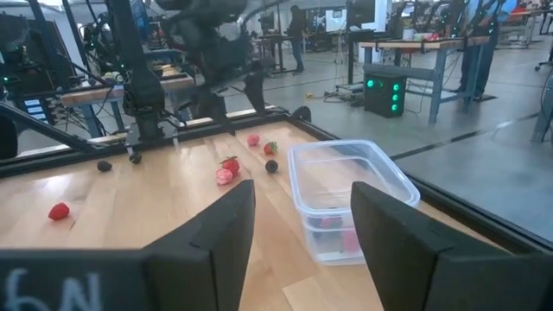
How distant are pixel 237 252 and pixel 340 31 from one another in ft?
15.29

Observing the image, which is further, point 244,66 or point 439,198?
point 244,66

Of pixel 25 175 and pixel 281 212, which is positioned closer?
pixel 281 212

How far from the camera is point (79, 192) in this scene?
51.6 cm

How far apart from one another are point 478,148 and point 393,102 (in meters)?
1.04

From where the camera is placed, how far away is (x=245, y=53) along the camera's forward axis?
0.43 m

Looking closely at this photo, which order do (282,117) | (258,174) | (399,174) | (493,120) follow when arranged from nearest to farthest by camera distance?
(399,174)
(258,174)
(282,117)
(493,120)

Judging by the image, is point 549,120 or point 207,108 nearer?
point 207,108

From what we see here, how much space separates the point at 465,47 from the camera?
2.94 m

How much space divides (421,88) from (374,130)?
46.50 inches

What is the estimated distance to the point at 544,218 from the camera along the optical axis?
5.321ft

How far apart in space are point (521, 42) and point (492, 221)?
627.5 centimetres

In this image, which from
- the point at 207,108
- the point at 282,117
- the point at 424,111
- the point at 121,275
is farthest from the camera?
the point at 424,111

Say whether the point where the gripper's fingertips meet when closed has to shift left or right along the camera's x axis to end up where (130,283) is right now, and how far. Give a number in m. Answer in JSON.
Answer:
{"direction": "left", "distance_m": 0.029}

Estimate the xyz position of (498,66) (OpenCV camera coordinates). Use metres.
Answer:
(4.261, -1.678, 5.291)

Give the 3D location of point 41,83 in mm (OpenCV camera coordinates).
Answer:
(-1576, -481, 1866)

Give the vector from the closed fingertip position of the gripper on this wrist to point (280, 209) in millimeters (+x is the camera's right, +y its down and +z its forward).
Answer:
(-3, 62, 305)

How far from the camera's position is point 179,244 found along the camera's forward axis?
6.0 cm

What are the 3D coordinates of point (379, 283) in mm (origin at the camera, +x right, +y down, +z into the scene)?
(31, 38, 83)

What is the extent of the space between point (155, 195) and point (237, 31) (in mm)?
303

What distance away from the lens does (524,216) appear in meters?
1.64

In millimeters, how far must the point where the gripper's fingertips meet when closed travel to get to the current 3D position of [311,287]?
213

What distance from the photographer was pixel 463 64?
3.37m

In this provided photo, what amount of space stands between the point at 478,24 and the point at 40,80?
160.40 inches

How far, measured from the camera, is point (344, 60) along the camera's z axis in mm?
4467

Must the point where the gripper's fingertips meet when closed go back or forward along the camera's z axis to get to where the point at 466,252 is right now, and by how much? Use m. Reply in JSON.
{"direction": "back", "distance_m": 0.052}

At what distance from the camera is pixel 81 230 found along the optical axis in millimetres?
405
